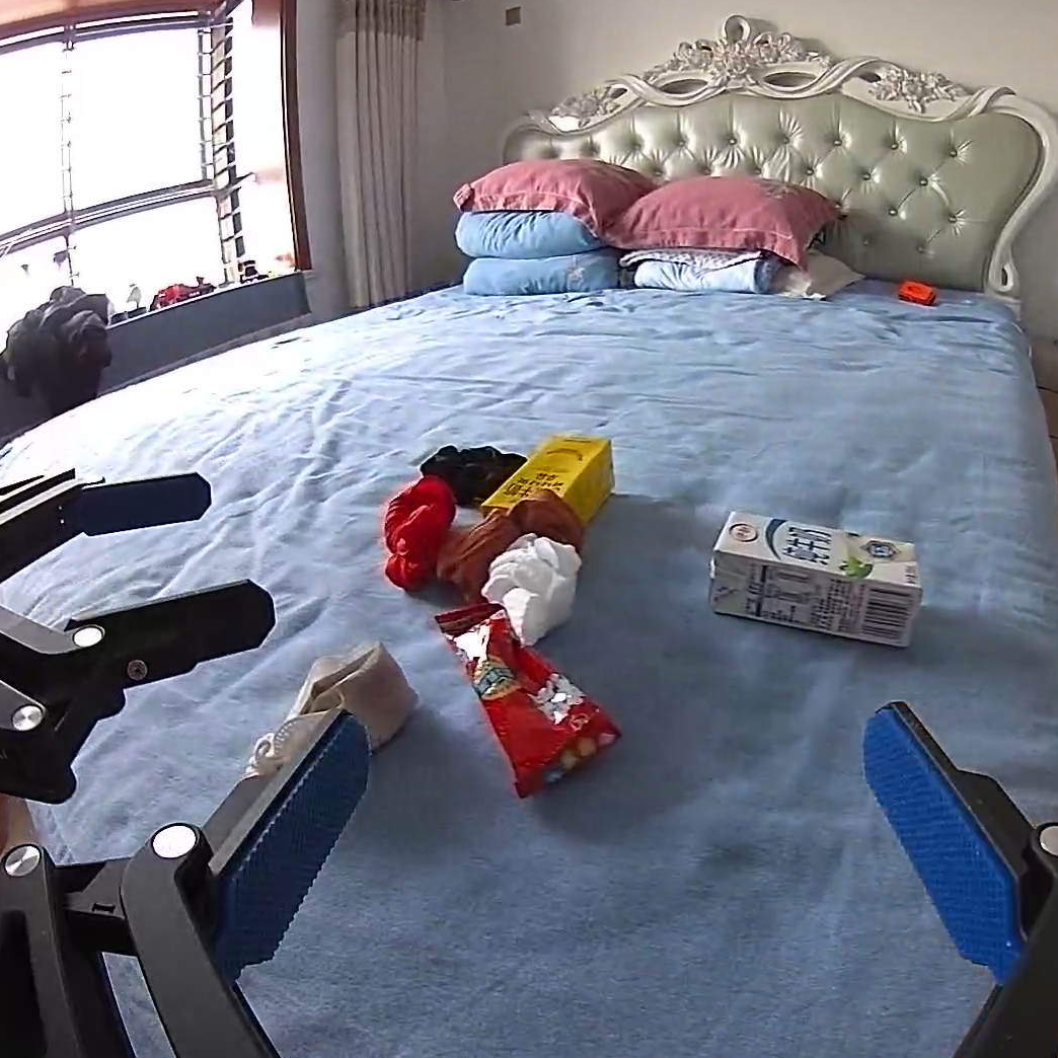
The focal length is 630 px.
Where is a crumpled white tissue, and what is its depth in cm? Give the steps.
Pixel: (535, 583)
Endpoints: (505, 610), (576, 552)
Span in the image = sqrt((576 - 505)**2 + (610 - 552)**2) = 92 px
Real span ~ 4.4 cm
Depth = focal length * real span / span in the image = 630 * 4.4 / 92 = 30.1 cm
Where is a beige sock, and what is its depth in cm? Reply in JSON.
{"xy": [363, 694], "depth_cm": 23.9}
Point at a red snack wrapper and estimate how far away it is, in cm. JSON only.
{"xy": [550, 704], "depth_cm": 24.8}
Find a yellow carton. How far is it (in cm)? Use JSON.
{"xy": [560, 471], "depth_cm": 41.8}
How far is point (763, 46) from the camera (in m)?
1.566
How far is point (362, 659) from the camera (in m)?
0.242
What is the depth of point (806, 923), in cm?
17.0
